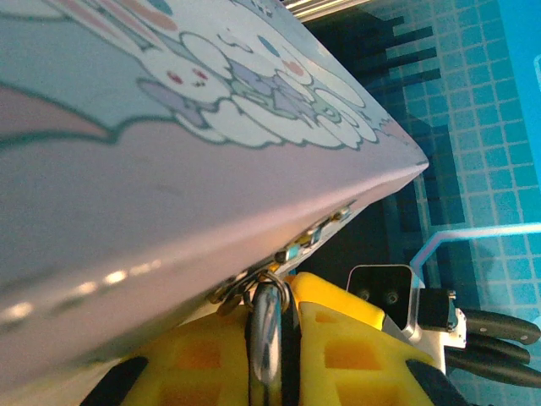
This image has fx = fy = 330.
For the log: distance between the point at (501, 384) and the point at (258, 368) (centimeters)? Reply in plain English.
approx 56.8 cm
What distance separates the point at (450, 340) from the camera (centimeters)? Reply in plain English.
About 18.5 cm from the camera.
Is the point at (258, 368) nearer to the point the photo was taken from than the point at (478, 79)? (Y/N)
Y
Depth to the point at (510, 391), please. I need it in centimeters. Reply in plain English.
It's 45.3 cm away.
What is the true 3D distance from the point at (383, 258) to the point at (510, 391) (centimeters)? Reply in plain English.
I'd say 24.6 cm.
